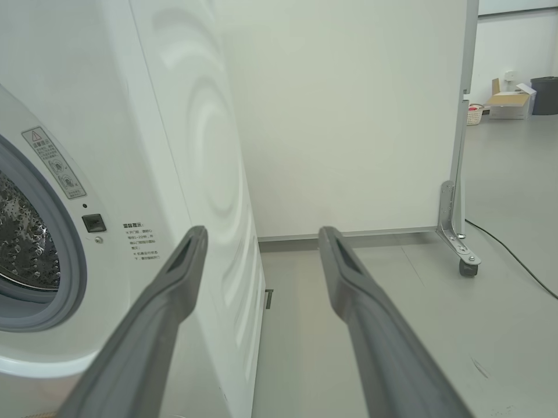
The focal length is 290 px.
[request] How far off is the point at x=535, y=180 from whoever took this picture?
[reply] 1.481 meters
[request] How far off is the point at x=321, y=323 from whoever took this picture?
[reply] 0.767 meters
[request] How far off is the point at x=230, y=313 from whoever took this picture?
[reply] 0.467 meters
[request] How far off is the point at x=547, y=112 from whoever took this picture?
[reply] 2.939 meters
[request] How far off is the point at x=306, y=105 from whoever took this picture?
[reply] 0.876 meters
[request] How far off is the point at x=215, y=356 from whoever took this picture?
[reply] 0.376 meters
